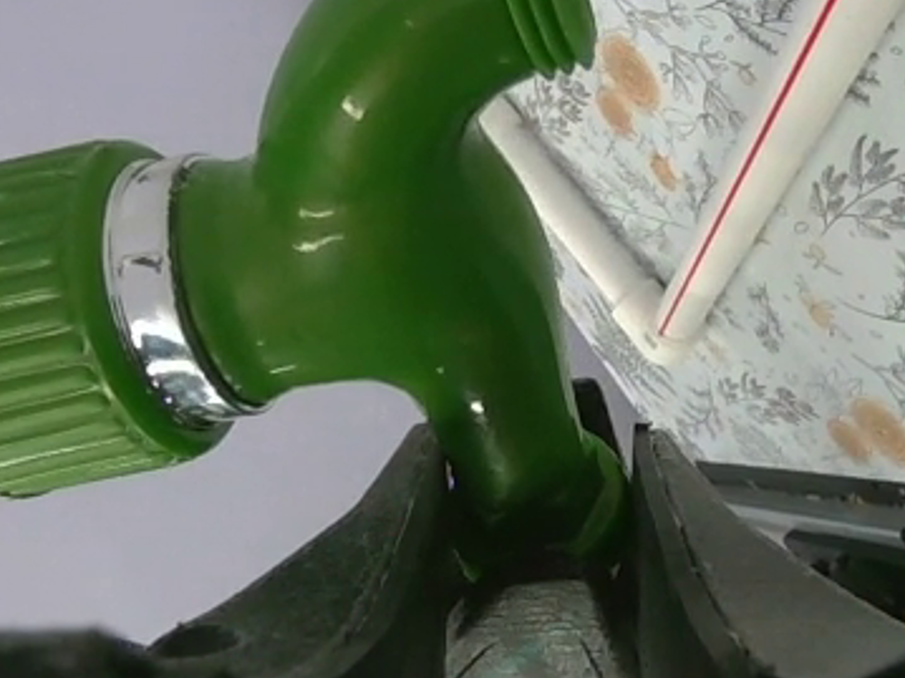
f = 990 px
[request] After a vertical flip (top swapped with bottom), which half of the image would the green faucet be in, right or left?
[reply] left
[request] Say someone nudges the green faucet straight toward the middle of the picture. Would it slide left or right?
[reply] right
